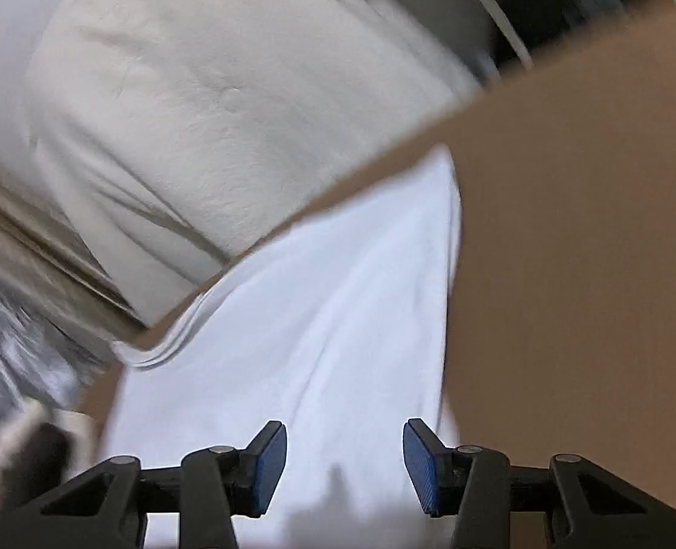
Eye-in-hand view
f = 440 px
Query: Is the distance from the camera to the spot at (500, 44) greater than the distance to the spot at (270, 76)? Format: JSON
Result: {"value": true}
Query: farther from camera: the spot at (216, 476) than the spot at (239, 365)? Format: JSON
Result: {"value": false}
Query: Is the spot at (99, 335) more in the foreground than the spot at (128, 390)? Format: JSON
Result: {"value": false}
